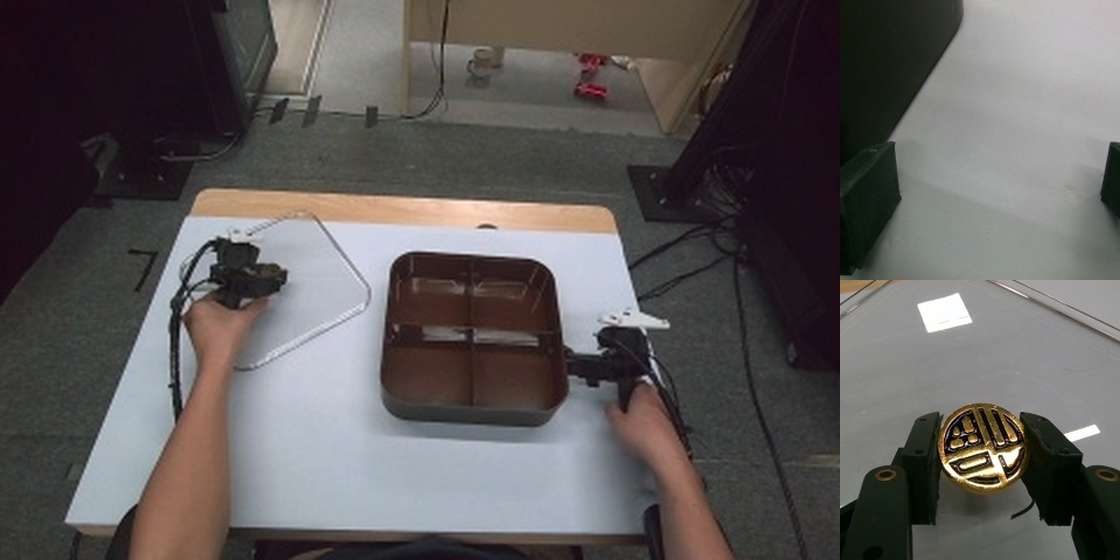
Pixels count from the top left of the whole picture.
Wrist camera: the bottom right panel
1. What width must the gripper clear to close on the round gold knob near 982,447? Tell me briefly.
I'd estimate 0.031 m.
